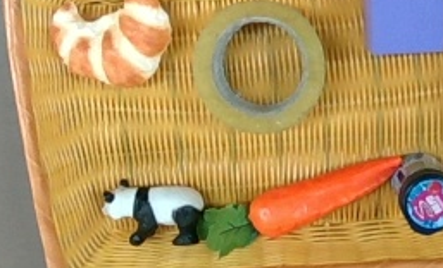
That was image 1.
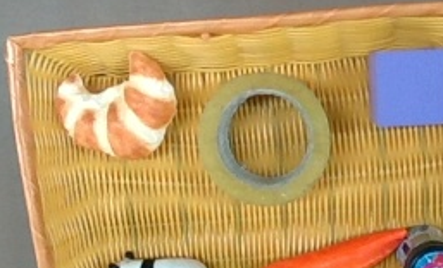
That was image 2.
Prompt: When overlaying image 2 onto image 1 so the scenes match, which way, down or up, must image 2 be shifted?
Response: Up.

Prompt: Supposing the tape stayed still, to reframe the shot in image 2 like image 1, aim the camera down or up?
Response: Down.

